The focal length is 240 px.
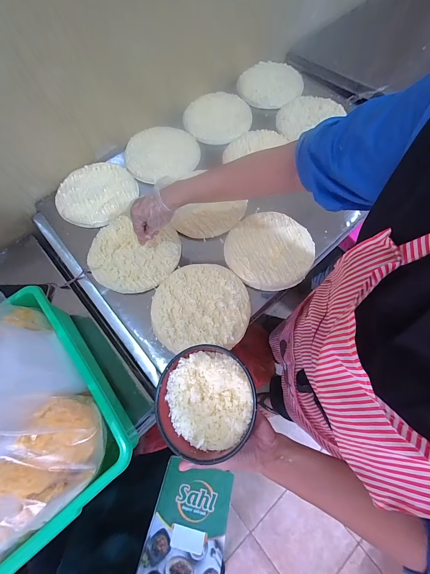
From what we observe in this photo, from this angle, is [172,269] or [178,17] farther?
[178,17]

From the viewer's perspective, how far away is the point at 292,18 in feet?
2.50

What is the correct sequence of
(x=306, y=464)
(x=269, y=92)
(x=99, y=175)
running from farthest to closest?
(x=269, y=92) > (x=99, y=175) > (x=306, y=464)

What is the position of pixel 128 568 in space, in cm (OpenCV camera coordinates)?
(-18.7, 61.3, 54.3)

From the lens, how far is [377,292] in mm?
213

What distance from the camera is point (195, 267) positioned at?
537 millimetres

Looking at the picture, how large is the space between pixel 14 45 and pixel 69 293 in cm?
50.3

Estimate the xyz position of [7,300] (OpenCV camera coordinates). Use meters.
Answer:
(-0.399, 0.025, 0.475)

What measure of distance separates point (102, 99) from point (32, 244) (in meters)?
0.43

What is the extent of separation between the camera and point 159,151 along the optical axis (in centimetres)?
65.4

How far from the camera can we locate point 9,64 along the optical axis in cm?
46.4

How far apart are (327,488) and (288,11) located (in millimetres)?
1192

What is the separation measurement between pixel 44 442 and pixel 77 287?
363mm

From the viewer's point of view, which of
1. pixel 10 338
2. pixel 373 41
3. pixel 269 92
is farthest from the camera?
pixel 373 41

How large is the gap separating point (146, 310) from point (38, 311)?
21.3 cm

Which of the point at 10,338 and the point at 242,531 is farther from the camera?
the point at 242,531

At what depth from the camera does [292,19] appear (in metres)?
0.77

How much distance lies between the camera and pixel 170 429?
34.4 centimetres

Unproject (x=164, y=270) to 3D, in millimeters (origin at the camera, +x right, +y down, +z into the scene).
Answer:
(-113, -38, 540)

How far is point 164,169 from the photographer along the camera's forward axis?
642 mm

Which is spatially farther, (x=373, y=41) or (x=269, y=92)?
(x=373, y=41)

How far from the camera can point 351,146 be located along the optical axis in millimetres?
259

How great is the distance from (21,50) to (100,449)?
73.9cm
